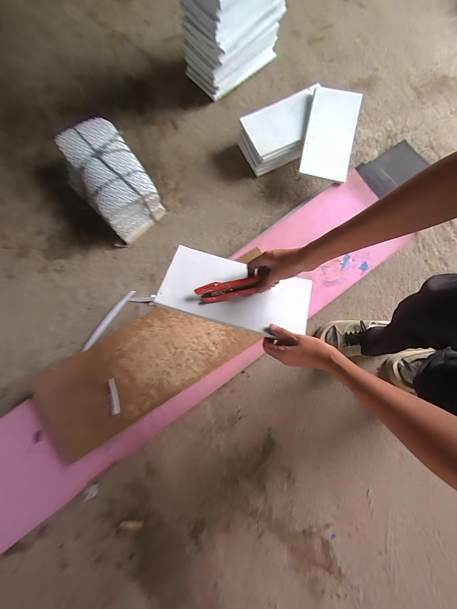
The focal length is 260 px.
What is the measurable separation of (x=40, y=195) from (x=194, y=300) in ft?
2.26

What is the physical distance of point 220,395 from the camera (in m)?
0.72

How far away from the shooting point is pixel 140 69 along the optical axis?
91.8cm

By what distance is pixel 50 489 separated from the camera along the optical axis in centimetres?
61.9

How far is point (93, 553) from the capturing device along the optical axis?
64.8 cm

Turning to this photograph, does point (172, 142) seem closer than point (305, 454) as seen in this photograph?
No

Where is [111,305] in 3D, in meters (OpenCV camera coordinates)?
(-0.345, 0.003, 0.760)

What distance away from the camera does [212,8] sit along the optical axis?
619mm

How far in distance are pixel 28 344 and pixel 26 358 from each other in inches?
1.57

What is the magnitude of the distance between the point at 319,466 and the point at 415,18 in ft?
5.29

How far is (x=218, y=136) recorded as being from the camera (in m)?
0.85

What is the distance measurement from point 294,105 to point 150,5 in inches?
26.48

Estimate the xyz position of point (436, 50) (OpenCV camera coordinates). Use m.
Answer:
(0.763, -0.930, 0.944)

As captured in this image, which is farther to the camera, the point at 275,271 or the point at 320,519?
the point at 320,519

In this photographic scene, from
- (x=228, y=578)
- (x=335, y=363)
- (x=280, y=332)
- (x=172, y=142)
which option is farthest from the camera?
(x=172, y=142)

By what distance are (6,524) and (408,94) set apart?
68.64 inches

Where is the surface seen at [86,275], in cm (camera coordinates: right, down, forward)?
(-42.6, -8.8, 77.5)

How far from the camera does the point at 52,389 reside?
0.67 metres

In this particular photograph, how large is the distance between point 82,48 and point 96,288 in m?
0.90

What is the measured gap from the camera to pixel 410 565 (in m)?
0.61

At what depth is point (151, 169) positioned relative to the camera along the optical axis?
83.6 cm

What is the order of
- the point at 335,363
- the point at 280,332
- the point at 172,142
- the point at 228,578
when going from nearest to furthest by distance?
the point at 335,363 < the point at 280,332 < the point at 228,578 < the point at 172,142

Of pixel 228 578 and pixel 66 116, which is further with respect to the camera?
pixel 66 116
